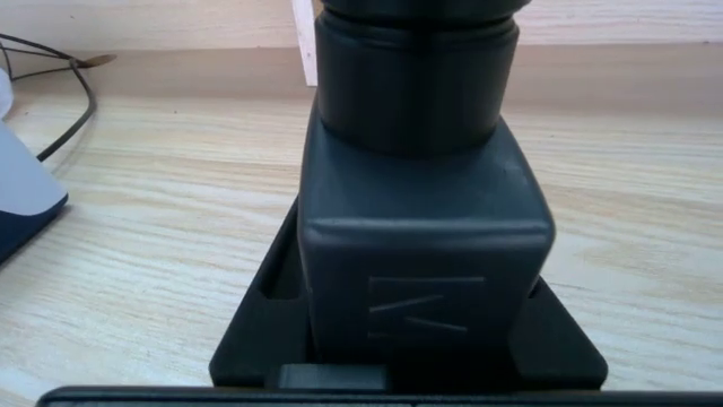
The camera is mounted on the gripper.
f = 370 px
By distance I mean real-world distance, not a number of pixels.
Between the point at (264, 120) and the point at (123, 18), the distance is 12.3 inches.
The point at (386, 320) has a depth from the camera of 2.5 inches.
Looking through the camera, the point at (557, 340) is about 2.8 inches away.
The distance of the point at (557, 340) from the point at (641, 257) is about 5.0 inches.
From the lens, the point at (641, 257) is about 6.4 inches away.
